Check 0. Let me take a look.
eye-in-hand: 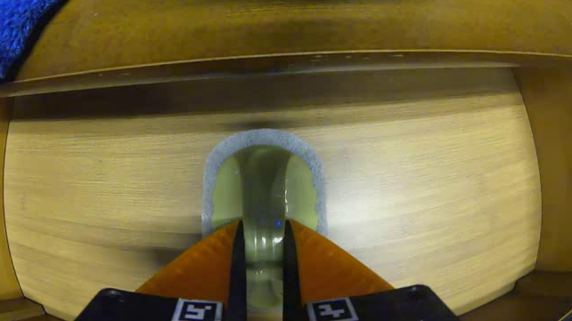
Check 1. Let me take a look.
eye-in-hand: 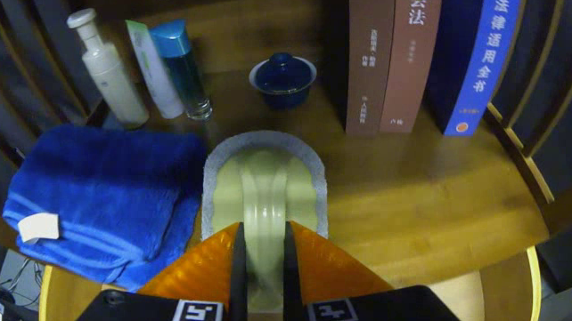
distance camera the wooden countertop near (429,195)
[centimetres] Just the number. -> 24.5
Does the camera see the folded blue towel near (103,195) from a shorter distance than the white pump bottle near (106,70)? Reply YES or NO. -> YES
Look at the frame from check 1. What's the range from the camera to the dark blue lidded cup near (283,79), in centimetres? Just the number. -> 30.5
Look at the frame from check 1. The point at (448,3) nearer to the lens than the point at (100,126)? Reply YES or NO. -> YES
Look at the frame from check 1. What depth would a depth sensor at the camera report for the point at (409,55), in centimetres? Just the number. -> 21.5
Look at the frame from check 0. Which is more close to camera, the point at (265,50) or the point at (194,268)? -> point at (265,50)
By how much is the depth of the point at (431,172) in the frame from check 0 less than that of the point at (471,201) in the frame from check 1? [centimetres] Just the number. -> 3.8
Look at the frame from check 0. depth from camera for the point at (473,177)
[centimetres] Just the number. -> 19.3
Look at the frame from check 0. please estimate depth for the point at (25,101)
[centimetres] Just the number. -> 18.9
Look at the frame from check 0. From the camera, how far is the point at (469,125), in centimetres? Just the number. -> 19.8
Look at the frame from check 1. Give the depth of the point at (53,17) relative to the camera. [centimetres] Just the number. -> 24.5
